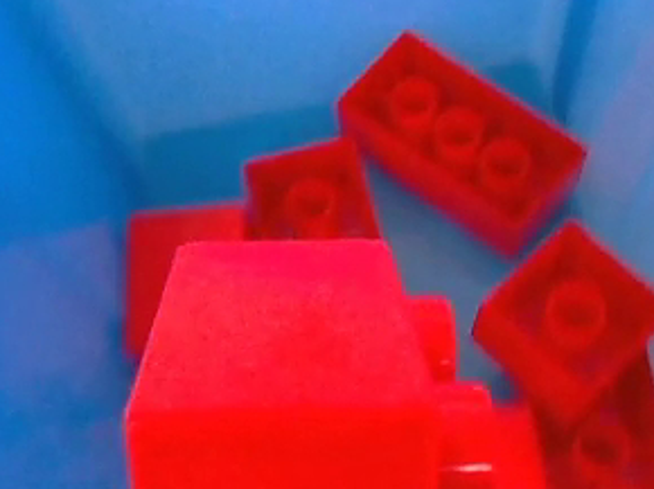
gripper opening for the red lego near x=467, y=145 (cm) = 3.5
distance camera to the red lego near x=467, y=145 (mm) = 240
